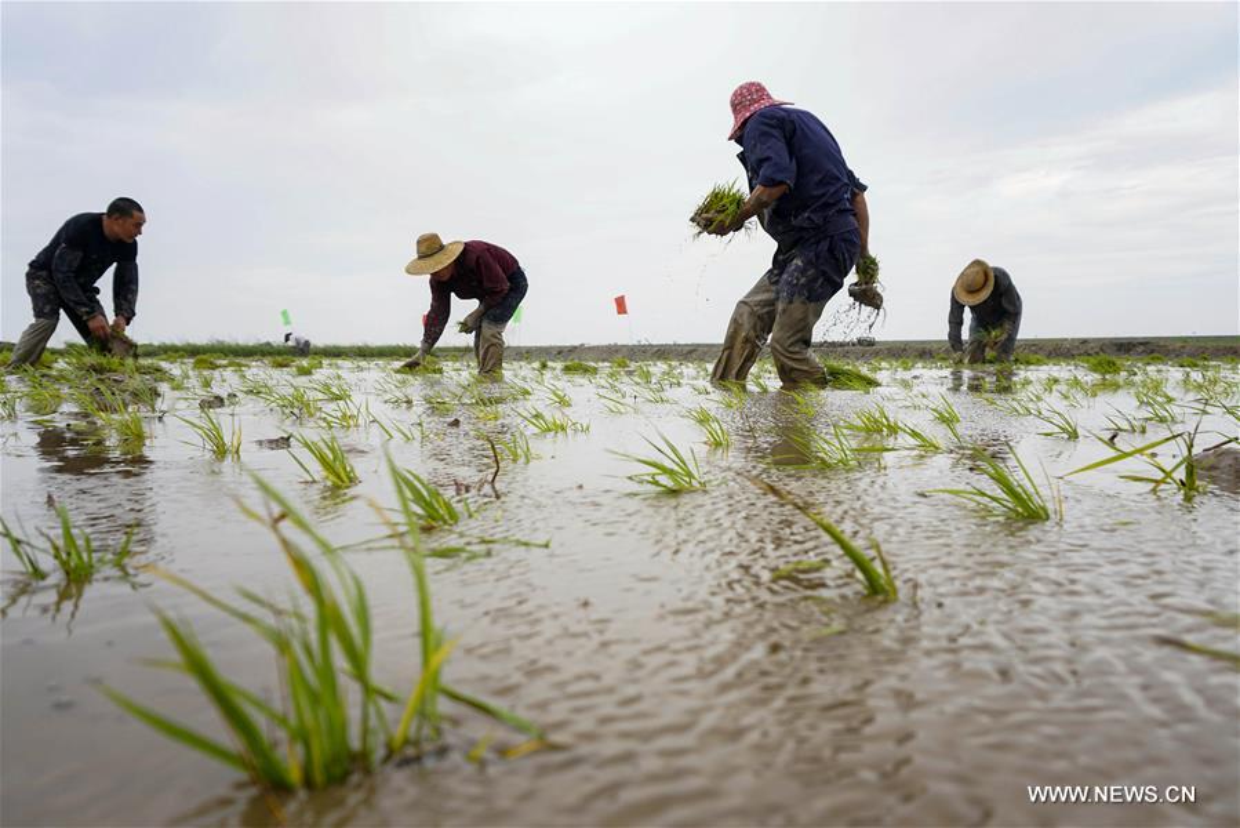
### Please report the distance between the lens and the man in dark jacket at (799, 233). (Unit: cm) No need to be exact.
438 centimeters

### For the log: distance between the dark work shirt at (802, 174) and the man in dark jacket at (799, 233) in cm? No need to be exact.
28 centimeters

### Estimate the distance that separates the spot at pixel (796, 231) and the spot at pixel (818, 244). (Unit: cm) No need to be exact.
14 centimeters

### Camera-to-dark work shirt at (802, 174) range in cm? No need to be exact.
429 centimeters

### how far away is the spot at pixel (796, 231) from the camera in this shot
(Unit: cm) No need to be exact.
438 centimeters

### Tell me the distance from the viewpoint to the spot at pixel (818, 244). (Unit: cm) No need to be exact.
431 centimeters

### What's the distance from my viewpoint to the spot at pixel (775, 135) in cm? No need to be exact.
413 centimeters

